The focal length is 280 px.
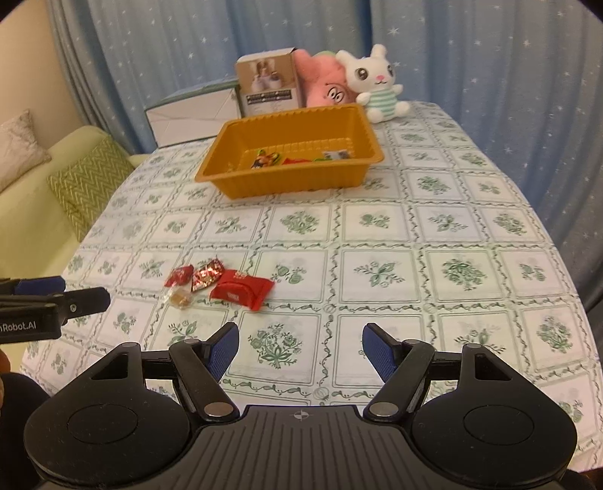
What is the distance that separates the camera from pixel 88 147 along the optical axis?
1.017 meters

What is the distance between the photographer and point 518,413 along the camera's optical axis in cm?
4.4

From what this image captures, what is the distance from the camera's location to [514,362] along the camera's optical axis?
0.200 meters

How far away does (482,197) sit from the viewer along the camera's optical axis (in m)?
0.361

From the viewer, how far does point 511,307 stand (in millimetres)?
238

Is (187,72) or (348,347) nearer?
(348,347)

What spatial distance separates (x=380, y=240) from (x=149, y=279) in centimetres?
30.8

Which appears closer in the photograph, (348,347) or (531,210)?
(348,347)

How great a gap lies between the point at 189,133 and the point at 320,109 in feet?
1.216

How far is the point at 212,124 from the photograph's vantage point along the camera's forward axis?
2.041 ft

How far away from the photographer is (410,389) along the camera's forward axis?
6.4cm

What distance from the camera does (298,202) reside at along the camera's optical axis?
405 mm

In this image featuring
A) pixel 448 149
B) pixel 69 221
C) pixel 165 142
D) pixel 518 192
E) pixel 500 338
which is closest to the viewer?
pixel 500 338

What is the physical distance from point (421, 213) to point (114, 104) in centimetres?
155.1

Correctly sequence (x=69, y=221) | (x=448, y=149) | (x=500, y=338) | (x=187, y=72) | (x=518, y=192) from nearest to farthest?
1. (x=500, y=338)
2. (x=518, y=192)
3. (x=448, y=149)
4. (x=187, y=72)
5. (x=69, y=221)

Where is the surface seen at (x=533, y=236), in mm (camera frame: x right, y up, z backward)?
(325, 34, -293)

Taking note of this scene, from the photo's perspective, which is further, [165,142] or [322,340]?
[165,142]

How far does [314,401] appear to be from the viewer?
219mm

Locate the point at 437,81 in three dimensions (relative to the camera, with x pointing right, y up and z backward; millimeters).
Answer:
(407, 534, -641)

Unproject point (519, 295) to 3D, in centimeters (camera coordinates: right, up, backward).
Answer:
(24.5, -3.9, -24.4)

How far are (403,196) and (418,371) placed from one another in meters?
0.357

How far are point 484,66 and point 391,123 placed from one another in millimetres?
421

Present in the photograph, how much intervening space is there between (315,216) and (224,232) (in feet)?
0.423
